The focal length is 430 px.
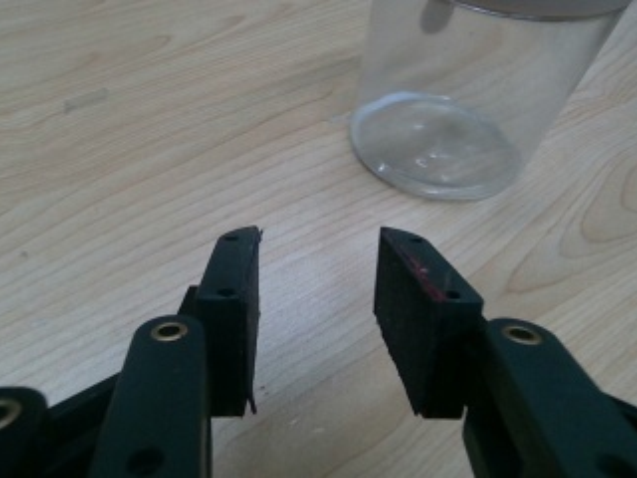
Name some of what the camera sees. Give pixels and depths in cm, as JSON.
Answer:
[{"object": "jar", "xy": [452, 108], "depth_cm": 15.7}]

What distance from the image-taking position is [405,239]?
98 mm

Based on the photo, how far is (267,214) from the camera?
0.170 meters

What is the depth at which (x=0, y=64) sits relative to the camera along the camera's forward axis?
21.3 cm

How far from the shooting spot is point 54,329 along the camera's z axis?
131 millimetres

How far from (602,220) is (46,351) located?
21.3 cm

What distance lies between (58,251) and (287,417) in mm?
100

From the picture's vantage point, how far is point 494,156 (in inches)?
6.79

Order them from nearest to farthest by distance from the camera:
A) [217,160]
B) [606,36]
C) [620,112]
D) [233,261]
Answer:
[233,261], [606,36], [217,160], [620,112]

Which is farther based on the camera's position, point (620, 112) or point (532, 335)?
point (620, 112)

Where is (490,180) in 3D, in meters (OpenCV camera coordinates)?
(0.070, -0.024, 0.185)

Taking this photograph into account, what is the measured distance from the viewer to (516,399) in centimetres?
5.9

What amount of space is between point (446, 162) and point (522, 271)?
0.162 feet

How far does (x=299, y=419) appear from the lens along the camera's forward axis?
4.90 inches

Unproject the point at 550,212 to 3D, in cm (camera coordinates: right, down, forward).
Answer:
(9.5, -1.1, 18.7)

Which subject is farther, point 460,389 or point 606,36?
point 606,36

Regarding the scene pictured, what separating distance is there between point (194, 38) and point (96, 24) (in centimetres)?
6.1

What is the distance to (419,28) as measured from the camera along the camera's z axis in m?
0.145
